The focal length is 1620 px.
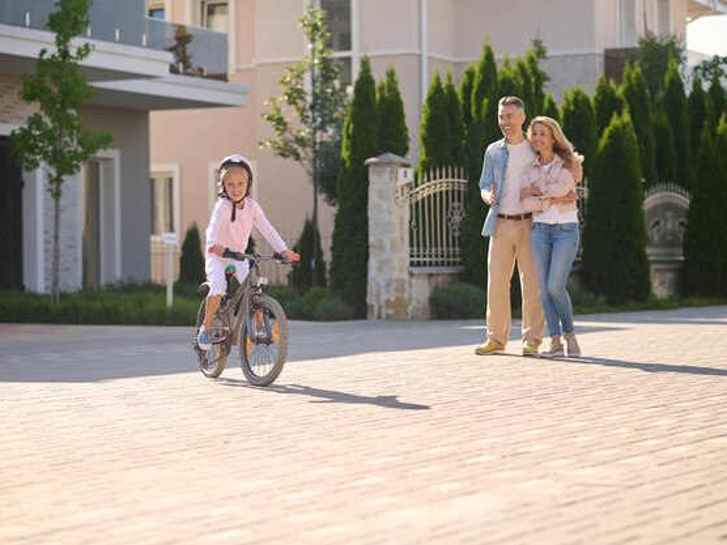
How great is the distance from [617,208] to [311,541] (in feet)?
62.7

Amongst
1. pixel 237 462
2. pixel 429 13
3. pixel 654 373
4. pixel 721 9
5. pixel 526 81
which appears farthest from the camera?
pixel 721 9

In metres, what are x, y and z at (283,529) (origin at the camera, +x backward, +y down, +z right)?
(-5.94, 0.95, -0.30)

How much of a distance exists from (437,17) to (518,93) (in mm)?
14308

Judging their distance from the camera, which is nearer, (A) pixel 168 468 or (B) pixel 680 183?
(A) pixel 168 468

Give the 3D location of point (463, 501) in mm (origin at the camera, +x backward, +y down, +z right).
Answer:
(-6540, 925, 404)

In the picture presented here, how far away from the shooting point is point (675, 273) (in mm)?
27358

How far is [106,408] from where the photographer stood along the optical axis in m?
10.2

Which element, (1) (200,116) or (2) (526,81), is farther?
(1) (200,116)

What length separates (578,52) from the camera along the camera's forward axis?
36870 mm

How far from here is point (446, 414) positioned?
960cm

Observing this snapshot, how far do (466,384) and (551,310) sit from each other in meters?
2.63

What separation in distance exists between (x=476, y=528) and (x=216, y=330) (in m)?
6.41

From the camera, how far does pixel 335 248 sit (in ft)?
73.7

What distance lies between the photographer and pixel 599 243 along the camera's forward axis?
24.3 m

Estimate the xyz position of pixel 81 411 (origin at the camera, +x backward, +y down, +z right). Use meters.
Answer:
(-10.10, 0.87, -1.76)

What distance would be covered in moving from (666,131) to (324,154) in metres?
7.08

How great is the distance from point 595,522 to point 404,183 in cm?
1587

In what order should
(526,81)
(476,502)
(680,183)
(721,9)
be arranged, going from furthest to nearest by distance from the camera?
(721,9) > (680,183) > (526,81) > (476,502)

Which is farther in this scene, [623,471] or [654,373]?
[654,373]

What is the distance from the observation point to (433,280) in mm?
22309

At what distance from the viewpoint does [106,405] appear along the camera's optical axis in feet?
34.2

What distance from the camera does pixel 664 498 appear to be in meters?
6.55
